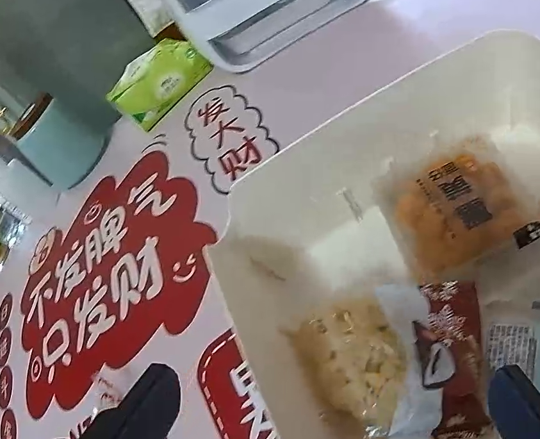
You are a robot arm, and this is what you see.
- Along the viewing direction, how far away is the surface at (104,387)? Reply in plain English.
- It's roughly 323 mm from the lens.
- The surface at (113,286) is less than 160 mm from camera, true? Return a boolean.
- false
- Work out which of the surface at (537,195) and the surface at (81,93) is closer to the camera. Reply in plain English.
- The closer one is the surface at (537,195).
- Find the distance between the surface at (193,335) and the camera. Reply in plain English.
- Its depth is about 303 mm.
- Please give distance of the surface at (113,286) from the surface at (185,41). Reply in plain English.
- 342 mm
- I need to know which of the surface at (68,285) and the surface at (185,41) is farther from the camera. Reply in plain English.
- The surface at (185,41) is deeper.
